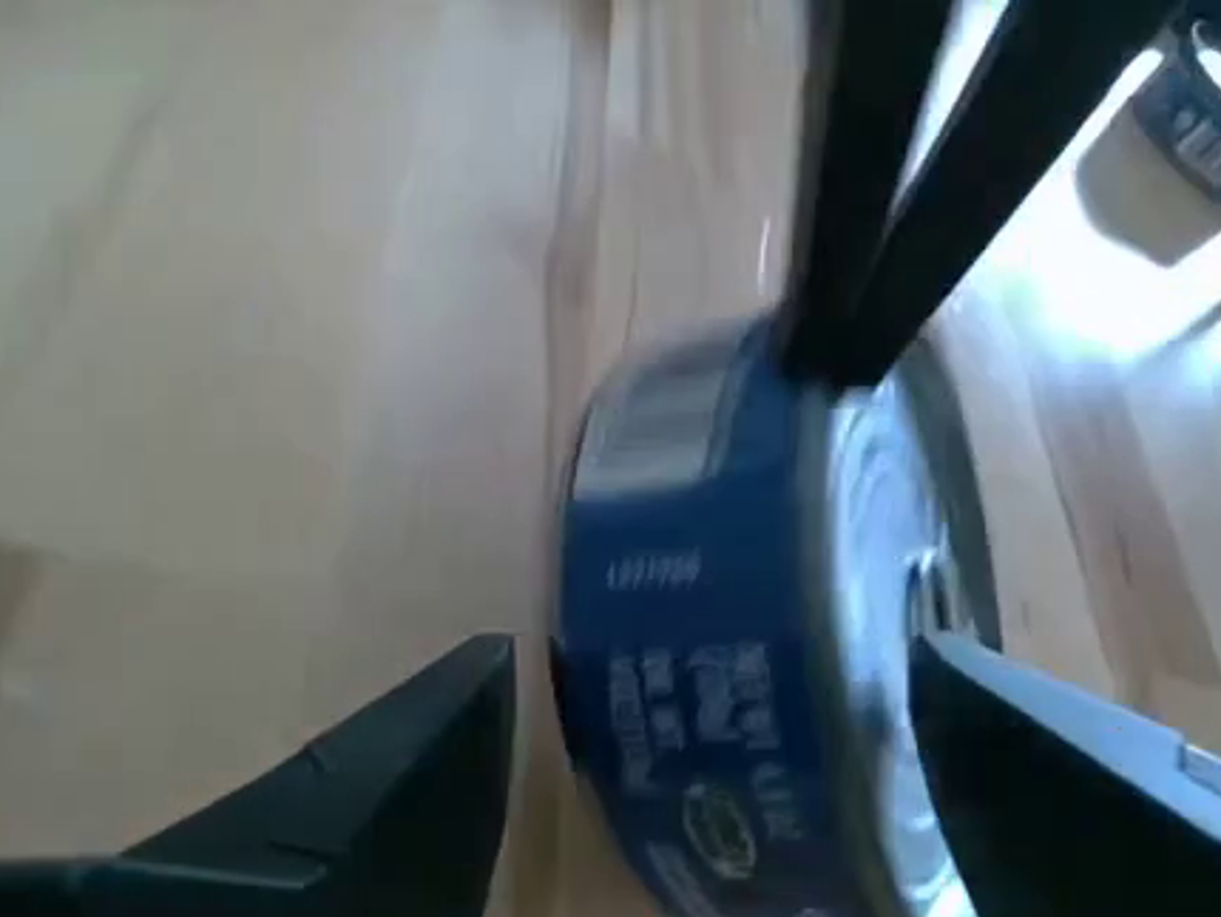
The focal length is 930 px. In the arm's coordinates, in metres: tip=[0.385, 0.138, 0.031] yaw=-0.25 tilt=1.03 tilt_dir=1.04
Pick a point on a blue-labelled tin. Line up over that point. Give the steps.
Blue-labelled tin: pixel (751, 577)
Where the gripper would land: (729, 670)
Offset right in the image ~ -0.010 m (measured in the arm's xy plane; from this camera angle, the point appears right of the landing spot)
Offset up in the image ~ -0.002 m
Image right, in the arm's axes = (cos(yaw), sin(yaw)) = (cos(-0.25), sin(-0.25)) = (0.969, -0.247)
Image up, in the arm's axes = (-sin(yaw), cos(yaw)) = (0.247, 0.969)
Move = offset right * image right + offset up * image up = -0.010 * (0.969, -0.247) + (-0.002) * (0.247, 0.969) = (-0.010, 0.001) m
New position = tip + move = (0.385, 0.138) + (-0.010, 0.001) = (0.375, 0.139) m
Distance to move = sqrt((-0.010)**2 + 0.001**2) = 0.010 m
Already lined up (within 0.02 m)? 0.010 < 0.02, so yes
